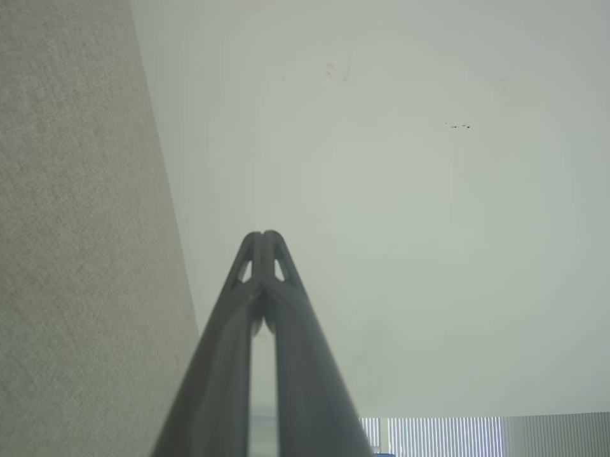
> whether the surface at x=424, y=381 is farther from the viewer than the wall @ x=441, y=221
yes
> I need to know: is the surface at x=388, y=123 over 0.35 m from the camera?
yes
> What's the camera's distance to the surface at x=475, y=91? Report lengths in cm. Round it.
It's about 57 cm away.
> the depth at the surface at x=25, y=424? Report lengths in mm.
157 mm or so.
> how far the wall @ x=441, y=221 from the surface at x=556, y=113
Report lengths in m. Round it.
0.29 m
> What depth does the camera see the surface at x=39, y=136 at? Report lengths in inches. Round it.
Around 6 in.
